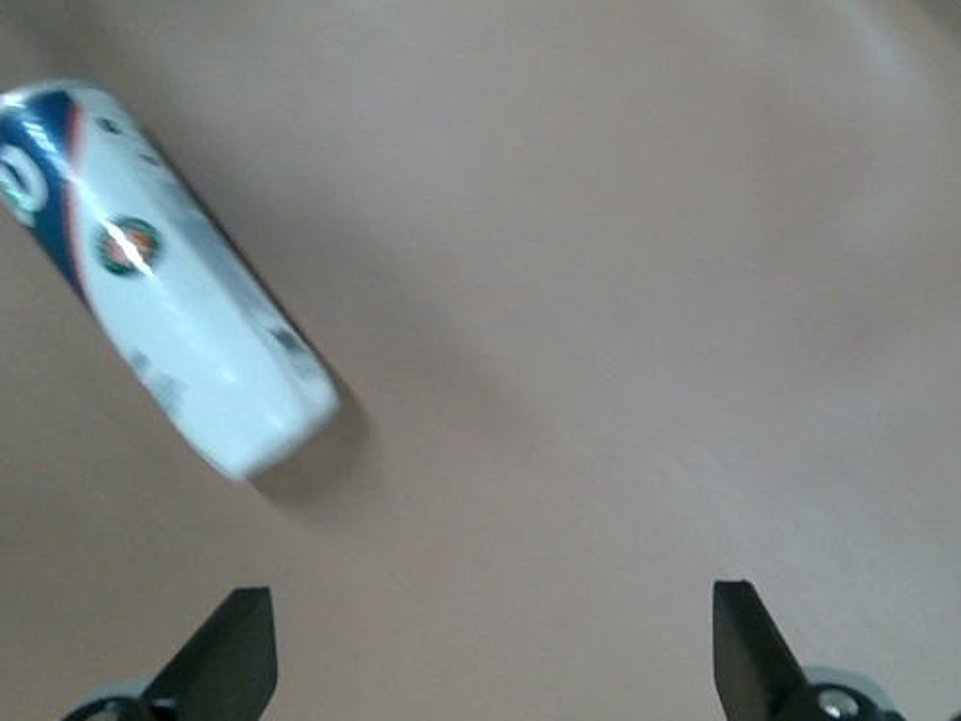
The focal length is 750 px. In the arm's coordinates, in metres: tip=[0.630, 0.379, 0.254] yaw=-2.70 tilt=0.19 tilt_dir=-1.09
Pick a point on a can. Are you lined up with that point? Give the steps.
Can: pixel (66, 157)
Going straight down, the gripper lands at: (525, 464)
Offset right in the image ≈ -0.215 m
Offset up in the image ≈ 0.156 m
Image right, in the arm's axes = (cos(yaw), sin(yaw)) = (cos(-2.70), sin(-2.70)) = (-0.904, -0.427)
Image up, in the arm's axes = (-sin(yaw), cos(yaw)) = (0.427, -0.904)
Move = offset right * image right + offset up * image up = -0.215 * (-0.904, -0.427) + 0.156 * (0.427, -0.904) = (0.261, -0.049) m
Target = tip + move = (0.630, 0.379) + (0.261, -0.049) = (0.891, 0.330) m
Length of the move = sqrt(0.261^2 + (-0.049)^2) = 0.266 m
Lined up (within 0.02 m)? 0.266 >= 0.02, so no
